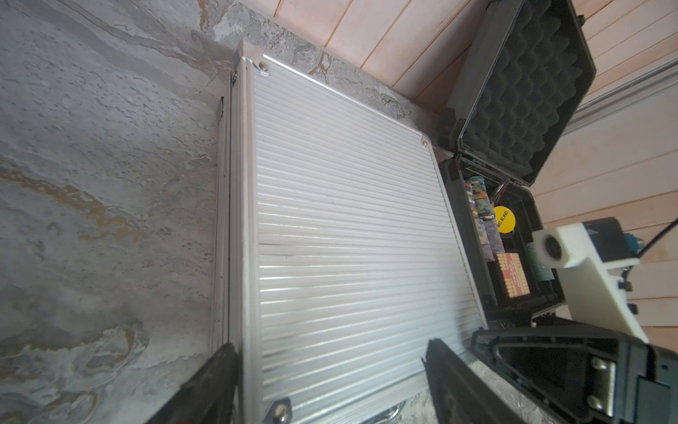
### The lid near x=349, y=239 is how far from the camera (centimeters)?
About 14.4 centimetres.

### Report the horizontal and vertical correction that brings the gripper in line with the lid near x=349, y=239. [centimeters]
1.0 centimetres right, then 1.1 centimetres up.

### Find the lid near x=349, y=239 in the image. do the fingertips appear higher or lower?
Lower.

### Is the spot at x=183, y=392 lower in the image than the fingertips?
Yes.

